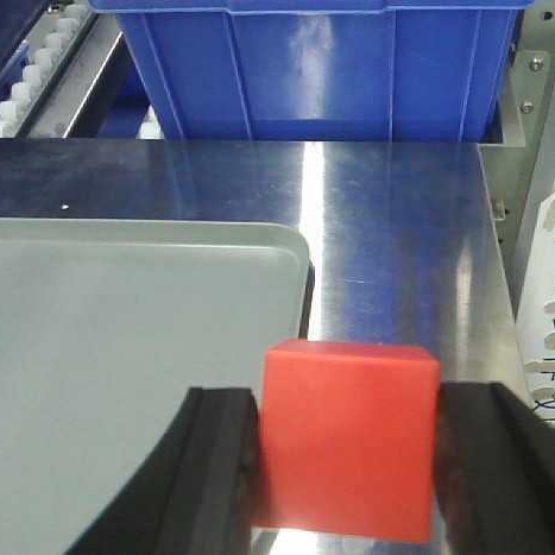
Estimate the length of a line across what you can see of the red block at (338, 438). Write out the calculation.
Actual size ≈ 3.2 cm
Edges: (259, 433), (434, 446)
Size in pixels = √((434 - 259)² + (446 - 433)²) = 175 px
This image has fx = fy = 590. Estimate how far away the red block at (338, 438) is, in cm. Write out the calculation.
Depth = focal length × actual size / size in pixels = 590 × 3.2 / 175 = 10.8 cm
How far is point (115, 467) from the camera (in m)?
0.314
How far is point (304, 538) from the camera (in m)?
0.295
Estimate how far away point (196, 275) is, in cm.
41.9
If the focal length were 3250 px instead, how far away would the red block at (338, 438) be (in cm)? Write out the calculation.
Depth = focal length × actual size / size in pixels = 3250 × 3.2 / 175 = 59.4 cm
